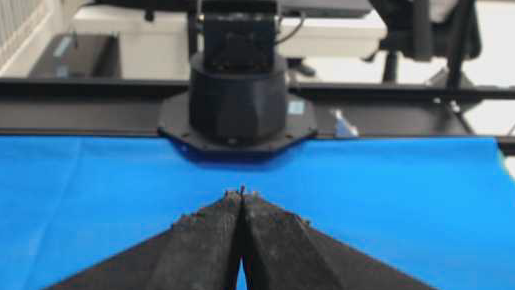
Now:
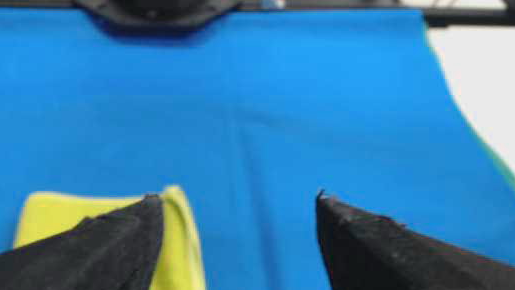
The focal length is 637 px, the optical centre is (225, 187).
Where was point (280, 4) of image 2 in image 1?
[354, 133]
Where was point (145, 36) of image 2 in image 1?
[225, 161]
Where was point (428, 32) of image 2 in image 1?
[504, 159]
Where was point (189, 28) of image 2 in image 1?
[268, 154]
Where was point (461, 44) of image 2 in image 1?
out of view
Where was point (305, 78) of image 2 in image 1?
[382, 199]
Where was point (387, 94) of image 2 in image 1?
[467, 215]
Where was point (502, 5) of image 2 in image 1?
out of view
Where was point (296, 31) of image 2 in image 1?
[371, 157]
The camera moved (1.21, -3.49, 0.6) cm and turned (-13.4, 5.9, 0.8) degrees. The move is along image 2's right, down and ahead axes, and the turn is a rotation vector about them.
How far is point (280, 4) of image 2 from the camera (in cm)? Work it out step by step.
In image 1: (354, 133)
Lens distortion: small
With the camera's turn undone = (354, 133) rotated by (13.4, -5.9, -0.8) degrees = (289, -22)
Parallax in y = -22 - 4 = -26 px
Pixels from centre = -22 - 187 = -209 px
Depth = (focal length · move down - pixels from centre · move ahead) / parallax = (637 · (-3.49) - (-209) · 0.6) / (-26) = (-2223.13 - (-125.4)) / (-26) = -2097.73 / (-26) = 80.7 cm
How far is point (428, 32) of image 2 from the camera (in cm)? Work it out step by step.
In image 1: (504, 159)
Lens distortion: small
With the camera's turn undone = (504, 159) rotated by (13.4, -5.9, -0.8) degrees = (436, 6)
Parallax in y = 6 - 32 = -26 px
Pixels from centre = 6 - 187 = -181 px
Depth = (focal length · move down - pixels from centre · move ahead) / parallax = (637 · (-3.49) - (-181) · 0.6) / (-26) = (-2223.13 - (-108.6)) / (-26) = -2114.53 / (-26) = 81.3 cm
